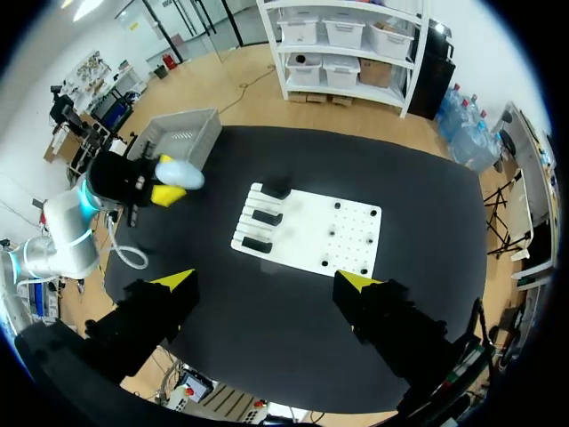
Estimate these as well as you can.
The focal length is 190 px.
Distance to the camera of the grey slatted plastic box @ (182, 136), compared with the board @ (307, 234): farther.
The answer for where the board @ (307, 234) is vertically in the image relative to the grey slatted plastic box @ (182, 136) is down.
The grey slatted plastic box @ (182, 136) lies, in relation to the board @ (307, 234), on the left side of it in the image.
